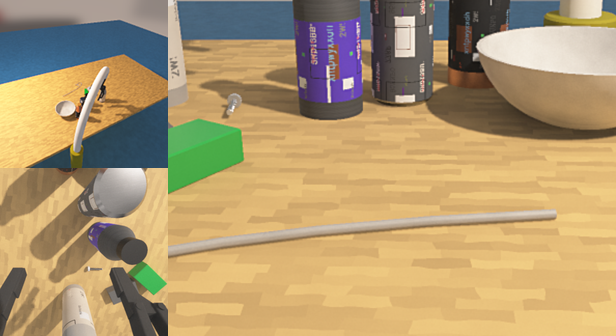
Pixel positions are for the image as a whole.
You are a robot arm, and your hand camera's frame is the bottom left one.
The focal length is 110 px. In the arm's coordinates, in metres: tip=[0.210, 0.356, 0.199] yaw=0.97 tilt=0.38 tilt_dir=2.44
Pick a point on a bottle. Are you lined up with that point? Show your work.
Bottle: pixel (117, 243)
Going straight down, the gripper lands at: (65, 240)
Error right in the image ≈ 0.061 m
Error up in the image ≈ 0.020 m (measured in the arm's xy plane; from this camera angle, the point appears below the landing spot)
Image right, in the arm's axes = (cos(yaw), sin(yaw)) = (cos(0.97), sin(0.97)) = (0.565, 0.825)
Image up, in the arm's axes = (-sin(yaw), cos(yaw)) = (-0.825, 0.565)
Move = error right × image right + error up × image up = 0.061 × (0.565, 0.825) + 0.020 × (-0.825, 0.565) = (0.018, 0.062) m
New position = tip + move = (0.210, 0.356) + (0.018, 0.062) = (0.228, 0.418) m
Distance to move = √(0.018² + 0.062²) = 0.065 m
Lined up (within 0.02 m)? 0.065 ≥ 0.02, so no
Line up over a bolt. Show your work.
Bolt: pixel (93, 269)
Going straight down, the gripper lands at: (65, 240)
Error right in the image ≈ 0.064 m
Error up in the image ≈ -0.067 m
Image right, in the arm's axes = (cos(yaw), sin(yaw)) = (cos(0.97), sin(0.97)) = (0.565, 0.825)
Image up, in the arm's axes = (-sin(yaw), cos(yaw)) = (-0.825, 0.565)
Move = error right × image right + error up × image up = 0.064 × (0.565, 0.825) + (-0.067) × (-0.825, 0.565) = (0.091, 0.015) m
New position = tip + move = (0.210, 0.356) + (0.091, 0.015) = (0.301, 0.371) m
Distance to move = √(0.091² + 0.015²) = 0.092 m
Lined up before moving (within 0.02 m)? 0.092 ≥ 0.02, so no
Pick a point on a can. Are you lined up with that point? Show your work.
Can: pixel (115, 190)
Going straight down, the gripper lands at: (65, 240)
Error right in the image ≈ 0.044 m
Error up in the image ≈ 0.075 m
Image right, in the arm's axes = (cos(yaw), sin(yaw)) = (cos(0.97), sin(0.97)) = (0.565, 0.825)
Image up, in the arm's axes = (-sin(yaw), cos(yaw)) = (-0.825, 0.565)
Move = error right × image right + error up × image up = 0.044 × (0.565, 0.825) + 0.075 × (-0.825, 0.565) = (-0.037, 0.079) m
New position = tip + move = (0.210, 0.356) + (-0.037, 0.079) = (0.173, 0.435) m
Distance to move = √((-0.037)² + 0.079²) = 0.087 m
Lined up (within 0.02 m)? 0.087 ≥ 0.02, so no
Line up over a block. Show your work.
Block: pixel (147, 278)
Going straight down, the gripper lands at: (65, 240)
Error right in the image ≈ 0.188 m
Error up in the image ≈ -0.085 m
Image right, in the arm's axes = (cos(yaw), sin(yaw)) = (cos(0.97), sin(0.97)) = (0.565, 0.825)
Image up, in the arm's axes = (-sin(yaw), cos(yaw)) = (-0.825, 0.565)
Move = error right × image right + error up × image up = 0.188 × (0.565, 0.825) + (-0.085) × (-0.825, 0.565) = (0.176, 0.107) m
New position = tip + move = (0.210, 0.356) + (0.176, 0.107) = (0.386, 0.463) m
Distance to move = √(0.176² + 0.107²) = 0.206 m
Lined up before moving (within 0.02 m)? 0.206 ≥ 0.02, so no
